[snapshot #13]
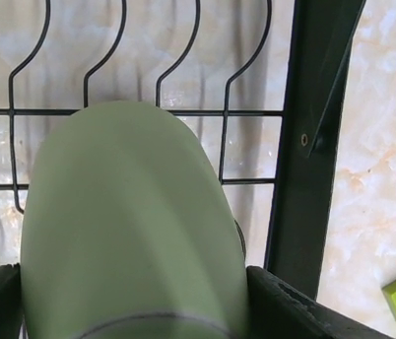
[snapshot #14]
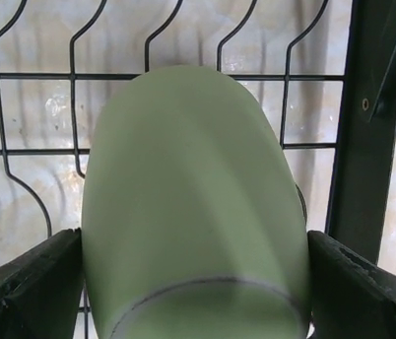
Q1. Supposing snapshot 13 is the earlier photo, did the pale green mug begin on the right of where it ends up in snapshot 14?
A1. no

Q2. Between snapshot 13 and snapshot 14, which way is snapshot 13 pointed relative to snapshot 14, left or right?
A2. right

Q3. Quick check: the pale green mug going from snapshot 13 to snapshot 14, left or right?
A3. right

